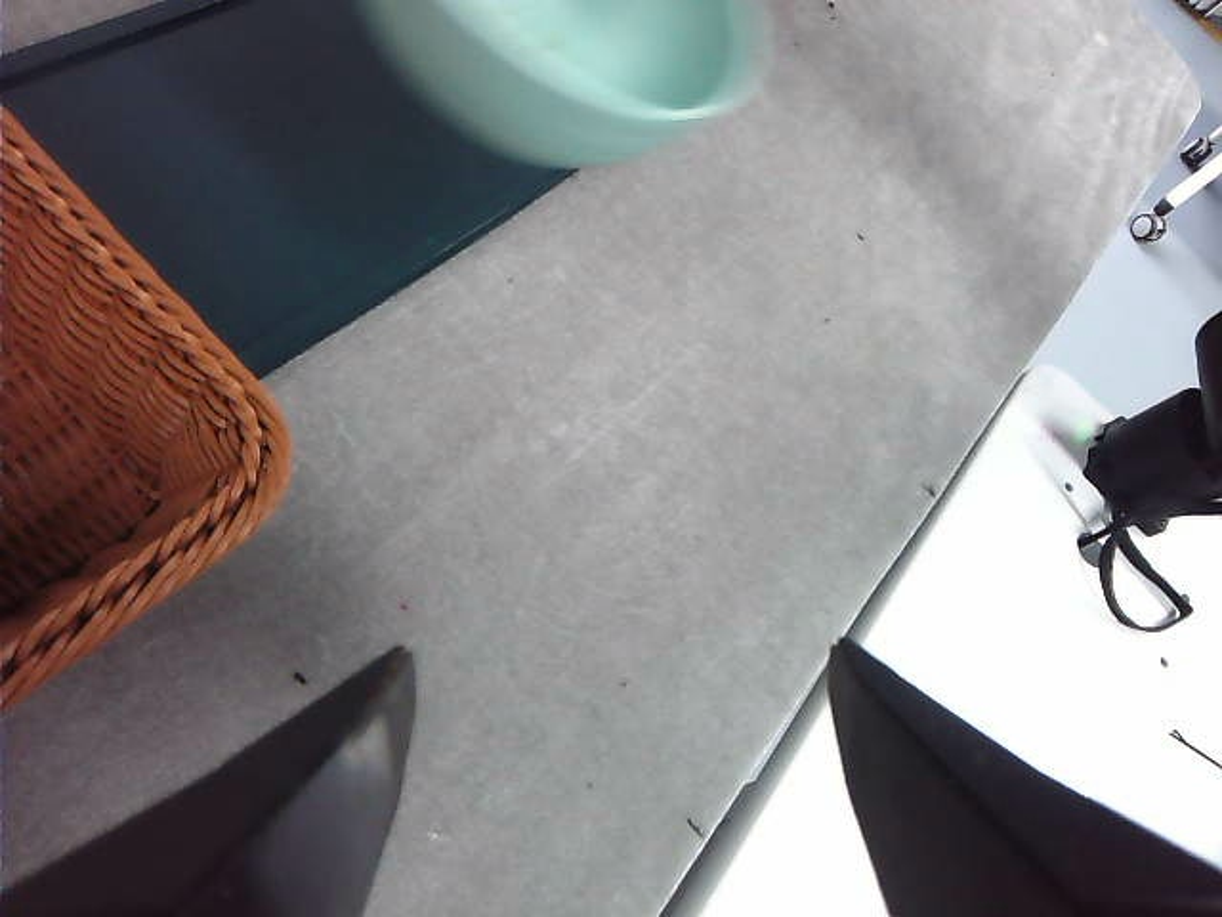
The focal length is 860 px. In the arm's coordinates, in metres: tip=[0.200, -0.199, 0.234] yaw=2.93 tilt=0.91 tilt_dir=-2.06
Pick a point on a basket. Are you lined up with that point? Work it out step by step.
Basket: pixel (142, 440)
Going straight down, the gripper lands at: (422, 830)
Offset right in the image ≈ -0.110 m
Offset up in the image ≈ 0.114 m
Image right, in the arm's axes = (cos(yaw), sin(yaw)) = (cos(2.93), sin(2.93)) = (-0.978, 0.210)
Image up, in the arm's axes = (-sin(yaw), cos(yaw)) = (-0.210, -0.978)
Move = offset right × image right + offset up × image up = -0.110 × (-0.978, 0.210) + 0.114 × (-0.210, -0.978) = (0.084, -0.135) m
Target = tip + move = (0.200, -0.199) + (0.084, -0.135) = (0.284, -0.334) m
Distance to move = √(0.084² + (-0.135)²) = 0.159 m
Lined up (within 0.02 m)? 0.159 ≥ 0.02, so no
